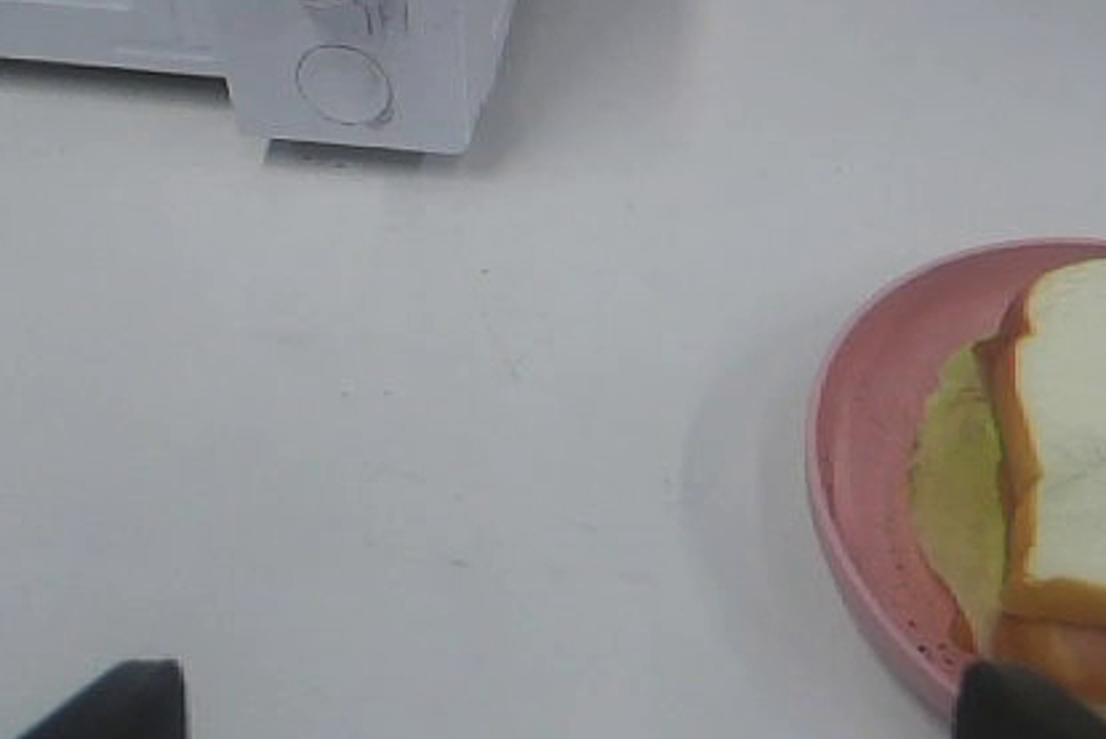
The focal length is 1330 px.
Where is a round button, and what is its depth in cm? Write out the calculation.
Pixel: (342, 81)
Opposite edges: (311, 51), (379, 119)
Size in the image = √((379 - 311)² + (119 - 51)²) = 96 px
Actual size ≈ 3.5 cm
Distance from the camera = focal length × actual size / size in the image = 1330 × 3.5 / 96 = 48.5 cm
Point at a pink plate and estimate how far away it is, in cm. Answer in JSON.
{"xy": [880, 369], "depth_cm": 45.3}
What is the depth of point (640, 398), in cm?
46.8
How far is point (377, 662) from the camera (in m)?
0.399
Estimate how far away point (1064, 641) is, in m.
0.376
